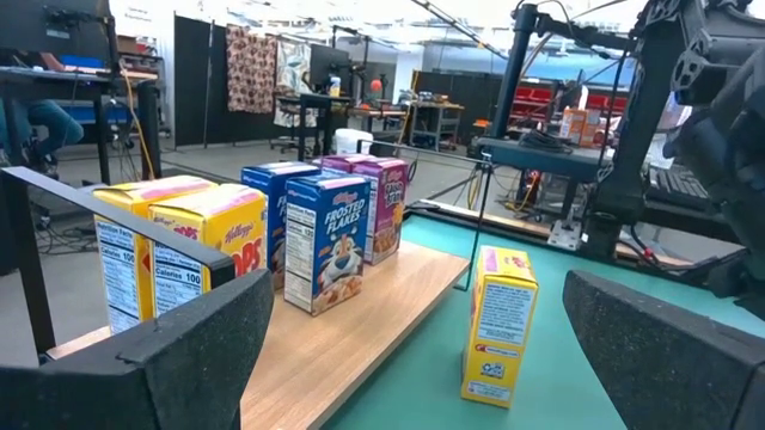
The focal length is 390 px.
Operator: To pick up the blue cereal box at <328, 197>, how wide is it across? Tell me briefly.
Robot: About 78 millimetres, judging by the image.
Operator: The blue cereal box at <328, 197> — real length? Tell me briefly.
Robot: 126 millimetres or so.
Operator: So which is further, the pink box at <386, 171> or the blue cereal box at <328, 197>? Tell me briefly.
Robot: The pink box, by depth.
